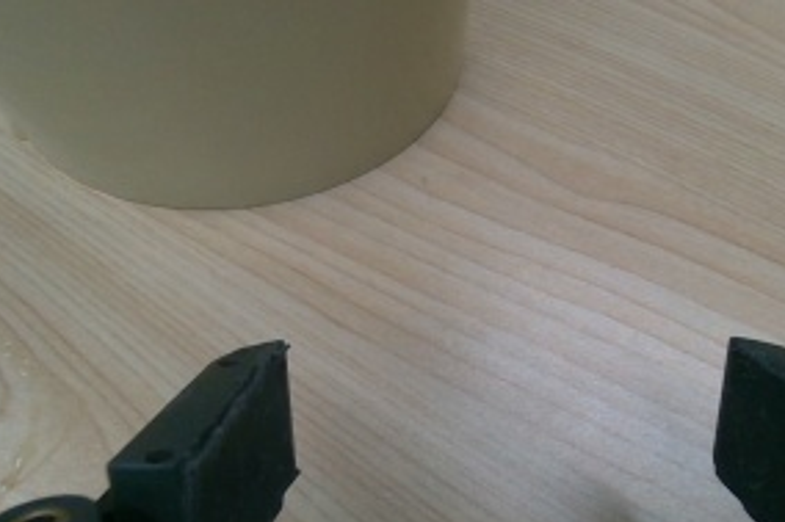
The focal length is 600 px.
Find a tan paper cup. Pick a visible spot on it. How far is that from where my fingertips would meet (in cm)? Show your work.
Where the fingertips would meet: pixel (499, 366), depth ≈ 11.2 cm
Tan paper cup: pixel (197, 103), depth ≈ 12.2 cm
Forward = object depth - fingertip depth = 12.2 - 11.2 = 1.0 cm
Right of the fingertips ≈ -6.1 cm
Down from the fingertips ≈ -5.3 cm
Distance = sqrt(forward^2 + right^2 + down^2) = sqrt(1.0^2 + (-6.1)^2 + (-5.3)^2) = 8.1 cm
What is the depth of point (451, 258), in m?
0.15
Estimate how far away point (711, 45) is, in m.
0.19
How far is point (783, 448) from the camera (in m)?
0.08
